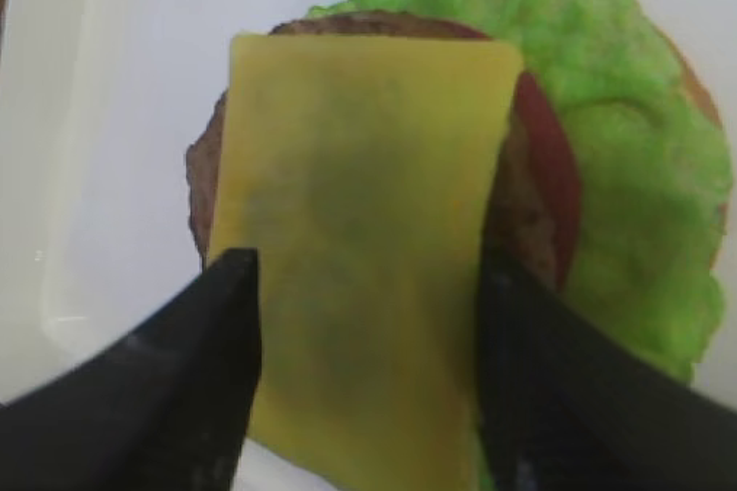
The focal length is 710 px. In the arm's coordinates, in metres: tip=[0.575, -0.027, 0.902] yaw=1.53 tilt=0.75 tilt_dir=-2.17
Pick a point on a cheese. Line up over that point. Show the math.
Cheese: at (352, 265)
Going straight down, the gripper lands at: (378, 296)
Gap right in the image ≈ -0.005 m
Gap up in the image ≈ 0.005 m
Image right, in the arm's axes = (cos(yaw), sin(yaw)) = (cos(1.53), sin(1.53)) = (0.041, 0.999)
Image up, in the arm's axes = (-sin(yaw), cos(yaw)) = (-0.999, 0.041)
Move = gap right · image right + gap up · image up = -0.005 · (0.041, 0.999) + 0.005 · (-0.999, 0.041) = (-0.005, -0.005) m
New position = tip + move = (0.575, -0.027) + (-0.005, -0.005) = (0.570, -0.032) m
Distance to move = √((-0.005)² + (-0.005)²) = 0.007 m
Lined up already (within 0.02 m)? 0.007 < 0.02, so yes
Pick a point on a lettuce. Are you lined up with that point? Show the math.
Lettuce: at (609, 177)
Going straight down, the gripper lands at: (378, 296)
Gap right in the image ≈ 0.029 m
Gap up in the image ≈ 0.021 m
Image right, in the arm's axes = (cos(yaw), sin(yaw)) = (cos(1.53), sin(1.53)) = (0.041, 0.999)
Image up, in the arm's axes = (-sin(yaw), cos(yaw)) = (-0.999, 0.041)
Move = gap right · image right + gap up · image up = 0.029 · (0.041, 0.999) + 0.021 · (-0.999, 0.041) = (-0.020, 0.030) m
New position = tip + move = (0.575, -0.027) + (-0.020, 0.030) = (0.555, 0.003) m
Distance to move = √((-0.020)² + 0.030²) = 0.036 m
Lined up (within 0.02 m)? 0.036 ≥ 0.02, so no
